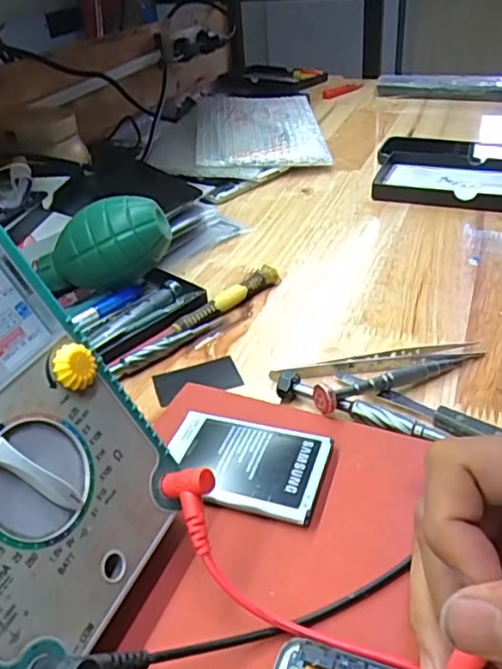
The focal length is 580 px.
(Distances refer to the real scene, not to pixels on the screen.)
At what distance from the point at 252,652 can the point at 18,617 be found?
0.273ft

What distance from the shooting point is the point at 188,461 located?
0.286 meters

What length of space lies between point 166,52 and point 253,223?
48.4cm

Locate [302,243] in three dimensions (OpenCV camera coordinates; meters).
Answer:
(0.045, -0.079, 0.503)

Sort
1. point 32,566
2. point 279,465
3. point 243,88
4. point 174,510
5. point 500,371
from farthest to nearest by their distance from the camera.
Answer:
point 243,88 > point 500,371 > point 279,465 > point 174,510 > point 32,566

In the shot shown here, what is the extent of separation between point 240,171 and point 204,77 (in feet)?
1.631

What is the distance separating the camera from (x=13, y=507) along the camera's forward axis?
193 mm

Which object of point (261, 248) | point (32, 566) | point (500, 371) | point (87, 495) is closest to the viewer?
point (32, 566)

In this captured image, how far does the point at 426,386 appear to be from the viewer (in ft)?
1.111

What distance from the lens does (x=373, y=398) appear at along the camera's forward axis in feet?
1.054

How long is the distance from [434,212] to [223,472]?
38.0 centimetres

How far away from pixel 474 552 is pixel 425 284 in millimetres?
289

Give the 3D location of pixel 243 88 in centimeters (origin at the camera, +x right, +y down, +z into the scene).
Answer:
(-1.3, -43.7, 101.7)

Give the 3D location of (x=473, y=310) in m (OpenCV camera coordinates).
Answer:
(0.155, -0.017, 0.403)

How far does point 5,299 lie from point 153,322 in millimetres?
179

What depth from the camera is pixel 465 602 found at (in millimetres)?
165

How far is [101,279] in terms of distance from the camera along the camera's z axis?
410mm

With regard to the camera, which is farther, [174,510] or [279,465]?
[279,465]

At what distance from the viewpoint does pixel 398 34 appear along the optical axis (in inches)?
84.77

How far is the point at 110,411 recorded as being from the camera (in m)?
0.231

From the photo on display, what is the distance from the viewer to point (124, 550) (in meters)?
0.220

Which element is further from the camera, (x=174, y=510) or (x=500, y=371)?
(x=500, y=371)

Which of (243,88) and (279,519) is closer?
(279,519)
